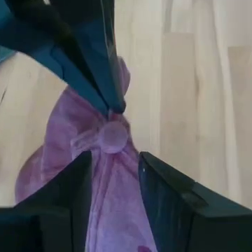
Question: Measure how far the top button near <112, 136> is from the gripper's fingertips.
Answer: roughly 2.2 cm

